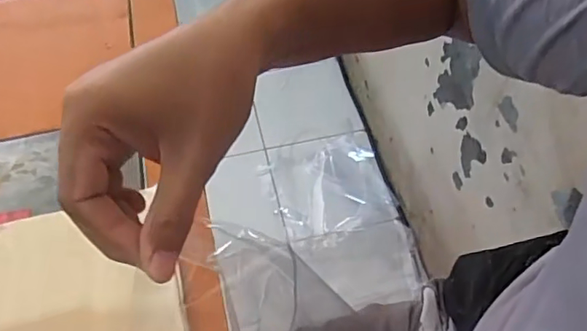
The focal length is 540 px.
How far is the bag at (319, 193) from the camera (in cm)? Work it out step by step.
Endpoints: (269, 196), (379, 172)
True size ~ 29.1 cm
Apparent size = sqrt((379 - 269)**2 + (196 - 172)**2) = 113 px
Distance from the camera = focal length * true size / apparent size = 540 * 29.1 / 113 = 139.1 cm
